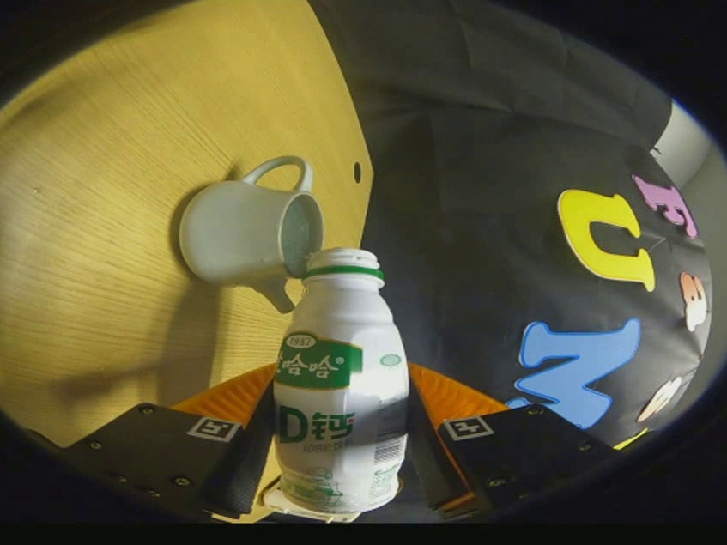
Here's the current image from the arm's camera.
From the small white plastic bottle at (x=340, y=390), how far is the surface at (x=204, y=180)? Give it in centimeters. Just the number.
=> 16.2
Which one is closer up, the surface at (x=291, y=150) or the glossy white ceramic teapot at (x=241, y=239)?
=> glossy white ceramic teapot at (x=241, y=239)
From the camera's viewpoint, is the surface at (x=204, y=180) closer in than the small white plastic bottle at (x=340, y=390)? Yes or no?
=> no
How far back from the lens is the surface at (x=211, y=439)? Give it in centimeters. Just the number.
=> 5.9
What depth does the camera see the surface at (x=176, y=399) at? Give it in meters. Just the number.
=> 0.132
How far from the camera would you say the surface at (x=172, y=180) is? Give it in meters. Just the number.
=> 0.128
